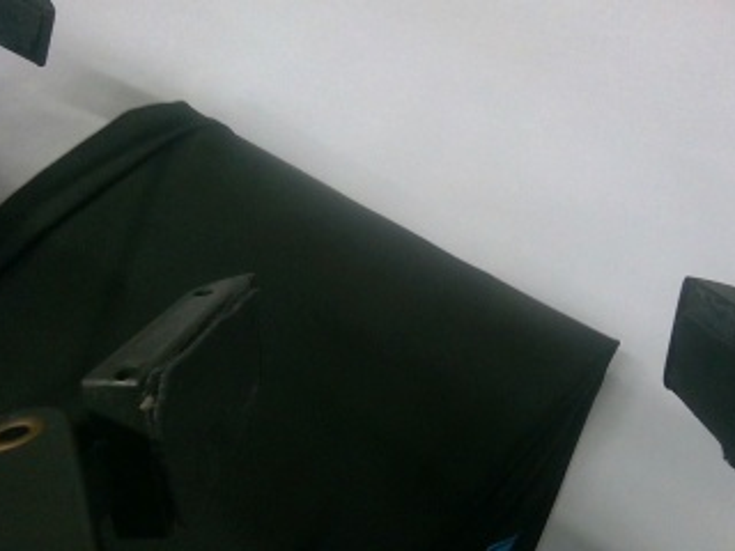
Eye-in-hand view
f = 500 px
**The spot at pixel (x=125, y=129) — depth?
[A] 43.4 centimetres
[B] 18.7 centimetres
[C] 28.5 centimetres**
[B] 18.7 centimetres

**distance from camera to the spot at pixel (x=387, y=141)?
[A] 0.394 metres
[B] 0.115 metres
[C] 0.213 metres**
[C] 0.213 metres

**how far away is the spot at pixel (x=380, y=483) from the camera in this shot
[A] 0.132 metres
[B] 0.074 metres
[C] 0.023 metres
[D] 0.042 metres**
[A] 0.132 metres

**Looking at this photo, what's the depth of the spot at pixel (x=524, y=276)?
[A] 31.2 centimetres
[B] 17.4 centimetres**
[B] 17.4 centimetres

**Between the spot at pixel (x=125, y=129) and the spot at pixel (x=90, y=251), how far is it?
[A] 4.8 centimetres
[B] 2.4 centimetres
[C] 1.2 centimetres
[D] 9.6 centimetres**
[A] 4.8 centimetres

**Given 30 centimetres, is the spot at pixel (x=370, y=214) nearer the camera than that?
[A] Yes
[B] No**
[A] Yes

